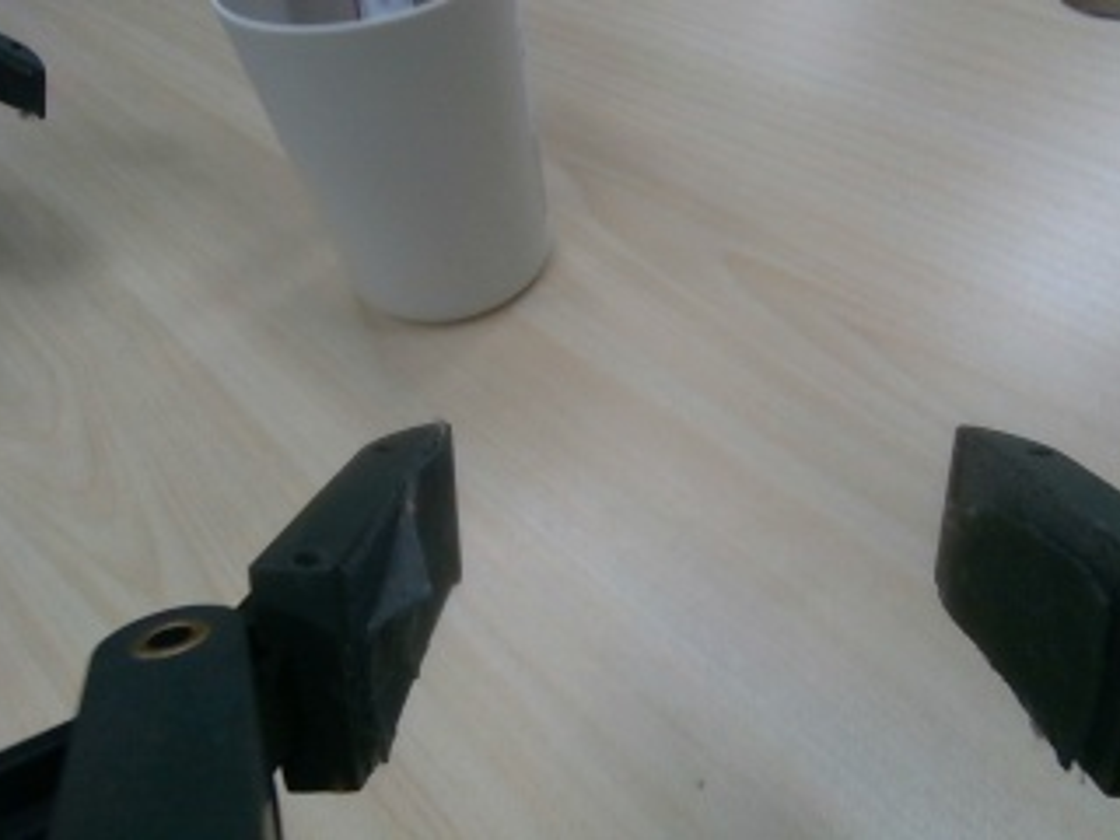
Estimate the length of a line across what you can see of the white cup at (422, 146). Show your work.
Physical size: about 6.6 cm
Edges: (299, 166), (535, 129)
Size in the image = sqrt((535 - 299)^2 + (166 - 129)^2) = 239 px
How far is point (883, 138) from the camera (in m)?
0.299
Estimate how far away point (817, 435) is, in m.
0.212
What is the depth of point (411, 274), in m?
0.229
